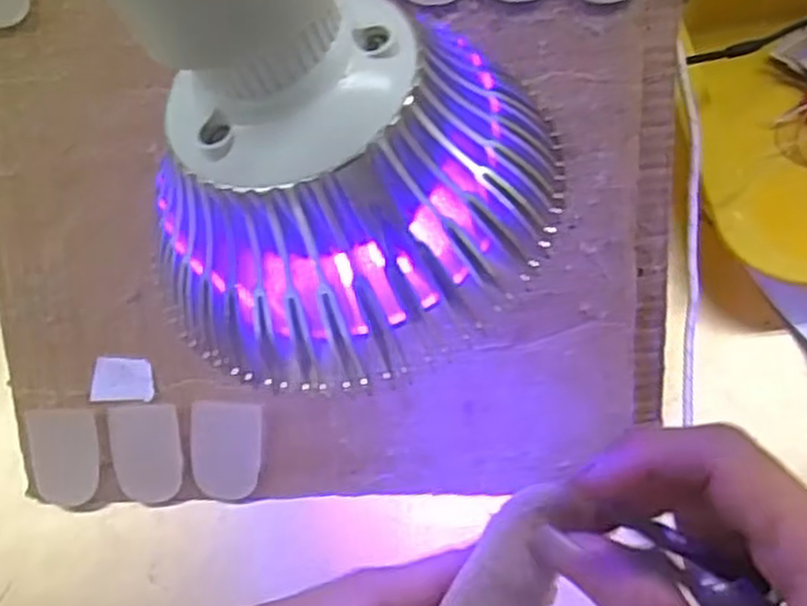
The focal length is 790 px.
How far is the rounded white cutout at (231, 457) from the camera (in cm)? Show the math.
Opposite edges: (226, 401), (226, 501)
Physical span ~ 4.7 cm
Span in pixels = 501 - 401 = 100 px
Distance = focal length * physical span / span in pixels = 790 * 4.7 / 100 = 37.1 cm
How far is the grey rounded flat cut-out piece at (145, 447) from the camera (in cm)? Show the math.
Opposite edges: (145, 404), (145, 503)
Physical span ~ 4.7 cm
Span in pixels = 503 - 404 = 99 px
Distance = focal length * physical span / span in pixels = 790 * 4.7 / 99 = 37.5 cm
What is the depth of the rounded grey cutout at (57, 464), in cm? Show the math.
Opposite edges: (62, 408), (62, 507)
Physical span ~ 4.7 cm
Span in pixels = 507 - 408 = 99 px
Distance = focal length * physical span / span in pixels = 790 * 4.7 / 99 = 37.5 cm
